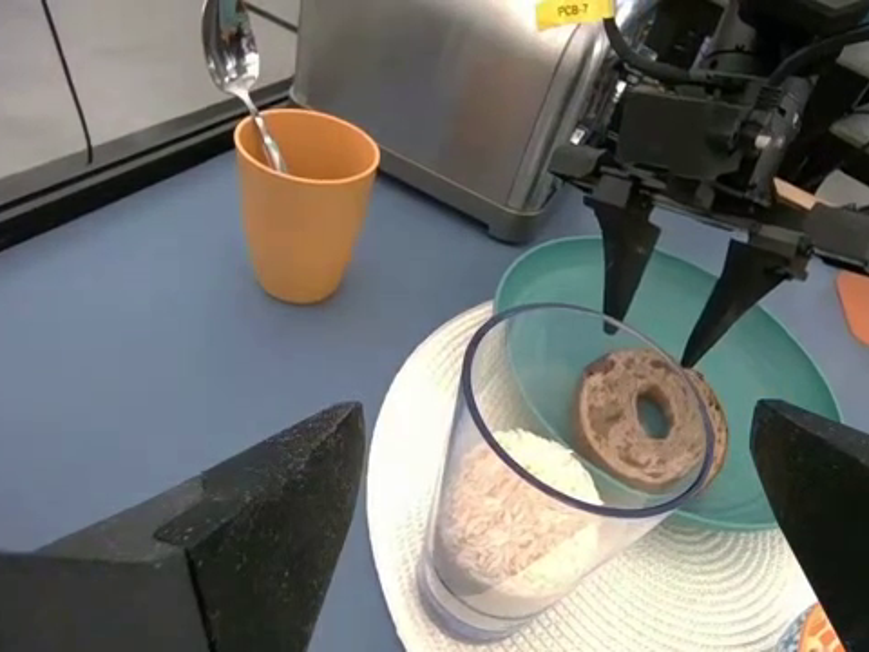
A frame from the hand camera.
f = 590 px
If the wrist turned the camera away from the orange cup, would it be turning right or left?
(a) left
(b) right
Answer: b
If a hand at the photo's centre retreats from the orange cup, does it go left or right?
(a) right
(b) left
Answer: a
